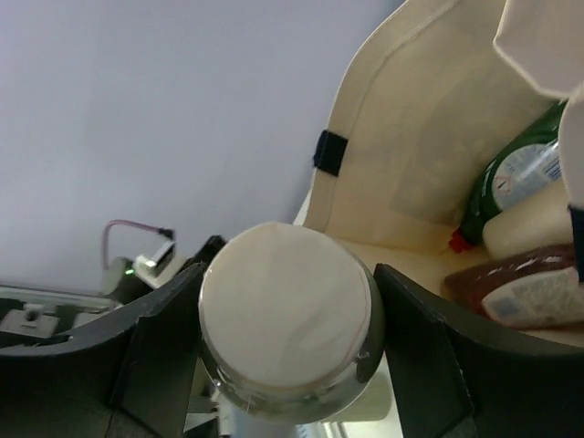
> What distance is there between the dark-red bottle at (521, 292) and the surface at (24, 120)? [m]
0.877 m
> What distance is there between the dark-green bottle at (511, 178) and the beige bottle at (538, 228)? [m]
0.068 m
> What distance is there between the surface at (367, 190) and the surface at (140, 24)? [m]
0.585 m
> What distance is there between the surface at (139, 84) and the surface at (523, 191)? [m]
0.702 m
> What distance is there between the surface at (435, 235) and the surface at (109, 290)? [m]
0.436 m
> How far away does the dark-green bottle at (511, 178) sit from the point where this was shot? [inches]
14.3 in
